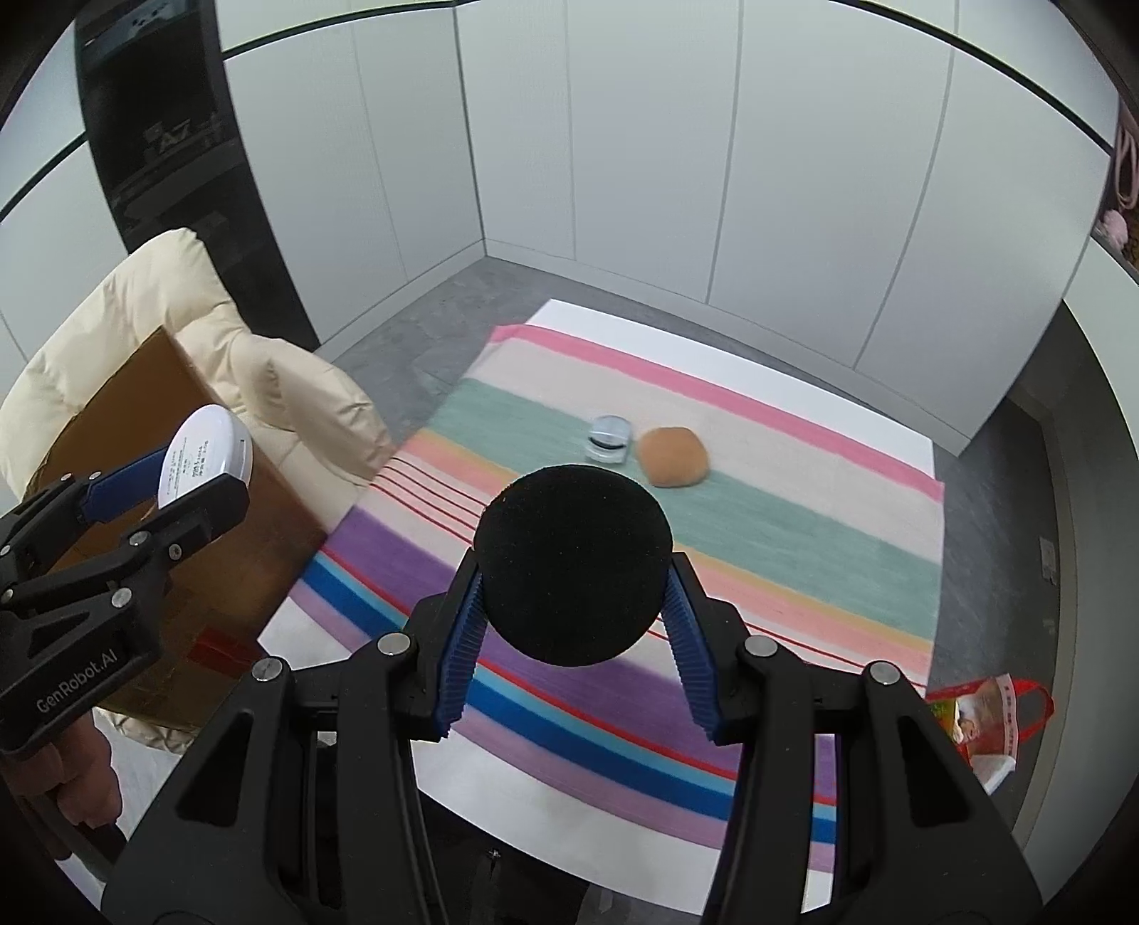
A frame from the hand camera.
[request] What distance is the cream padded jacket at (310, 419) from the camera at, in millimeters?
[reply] The cream padded jacket at (310, 419) sits about 431 mm away.
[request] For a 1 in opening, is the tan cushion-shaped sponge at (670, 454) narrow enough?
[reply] nope
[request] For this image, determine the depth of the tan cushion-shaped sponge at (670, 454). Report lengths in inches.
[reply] The tan cushion-shaped sponge at (670, 454) sits about 15.5 in away.
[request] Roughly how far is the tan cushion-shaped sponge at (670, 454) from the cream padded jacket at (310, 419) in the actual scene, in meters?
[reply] Straight line: 0.387 m.
